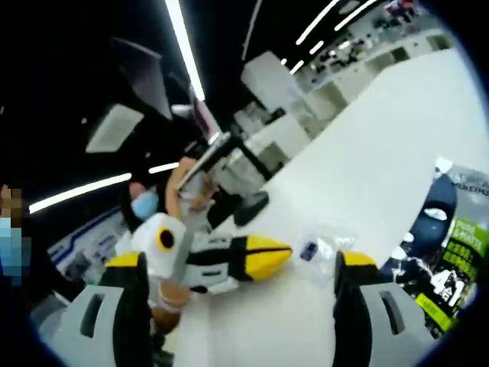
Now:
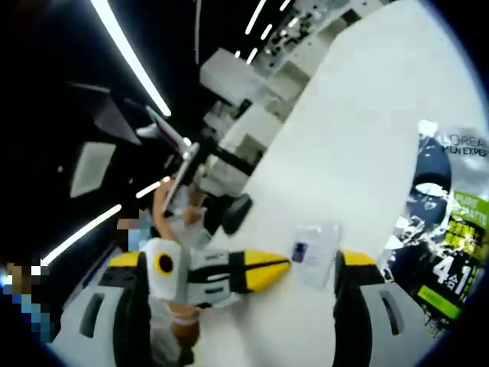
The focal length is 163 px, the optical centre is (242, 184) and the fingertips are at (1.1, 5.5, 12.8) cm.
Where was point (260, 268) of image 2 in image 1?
[261, 253]
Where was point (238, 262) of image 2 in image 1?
[240, 246]
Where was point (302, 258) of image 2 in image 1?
[310, 257]
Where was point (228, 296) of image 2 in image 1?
[225, 280]
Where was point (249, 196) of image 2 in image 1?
[267, 193]
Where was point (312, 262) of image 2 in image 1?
[320, 262]
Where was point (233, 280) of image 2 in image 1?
[232, 265]
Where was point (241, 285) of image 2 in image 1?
[240, 270]
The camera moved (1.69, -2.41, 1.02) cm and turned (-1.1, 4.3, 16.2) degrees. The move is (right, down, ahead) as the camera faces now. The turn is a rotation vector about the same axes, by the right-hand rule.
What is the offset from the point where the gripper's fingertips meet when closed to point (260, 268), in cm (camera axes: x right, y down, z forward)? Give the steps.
Match in image 1: (261, 253)
Lens distortion: too large to triangulate
Depth by eye ≈ 16.1 cm
Right of the camera ≈ 2.0 cm
Down from the camera ≈ 9.2 cm
From the fingertips = (right, down, depth) - fingertips = (2.0, 9.2, 16.1) - (1.1, 5.5, 12.8) = (0.9, 3.7, 3.3) cm
Would closing now pinch that exact spot? no
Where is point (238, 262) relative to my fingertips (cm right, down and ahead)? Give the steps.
Match in image 1: (240, 246)
Lens distortion: too large to triangulate
Depth by eye ≈ 17.4 cm
Right of the camera ≈ -0.4 cm
Down from the camera ≈ 9.1 cm
From the fingertips = (right, down, depth) - fingertips = (-0.4, 9.1, 17.4) - (1.1, 5.5, 12.8) = (-1.5, 3.6, 4.6) cm
Would closing now pinch that exact spot? no
